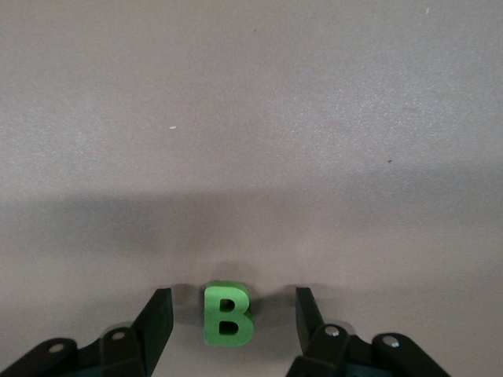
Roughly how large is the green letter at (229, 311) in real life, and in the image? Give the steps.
Actual span ≈ 3.2 cm
Edge pixels: (229, 281), (229, 345)
Span in pixels = 345 - 281 = 64 px
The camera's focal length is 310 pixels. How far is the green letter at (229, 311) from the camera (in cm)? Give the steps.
Depth = focal length × actual span / span in pixels = 310 × 3.2 / 64 = 15.5 cm
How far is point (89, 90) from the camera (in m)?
0.152
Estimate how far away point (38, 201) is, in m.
0.156
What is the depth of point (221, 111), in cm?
15.1
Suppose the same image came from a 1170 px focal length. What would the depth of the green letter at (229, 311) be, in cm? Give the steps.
Depth = focal length × actual span / span in pixels = 1170 × 3.2 / 64 = 58.5 cm
